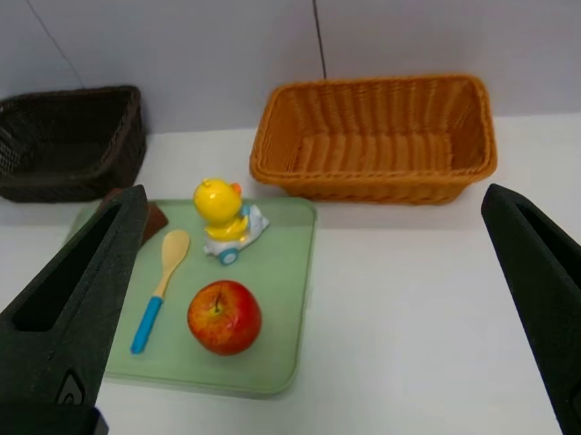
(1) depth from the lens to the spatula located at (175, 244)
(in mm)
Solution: approximately 605 mm
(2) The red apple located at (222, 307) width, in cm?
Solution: approximately 8.0 cm
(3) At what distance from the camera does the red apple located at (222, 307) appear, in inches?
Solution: approximately 18.1 in
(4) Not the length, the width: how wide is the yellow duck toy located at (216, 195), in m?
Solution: approximately 0.051 m
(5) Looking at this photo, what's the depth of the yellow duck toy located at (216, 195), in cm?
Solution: approximately 49.8 cm
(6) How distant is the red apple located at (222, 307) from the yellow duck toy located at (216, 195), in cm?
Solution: approximately 12.6 cm
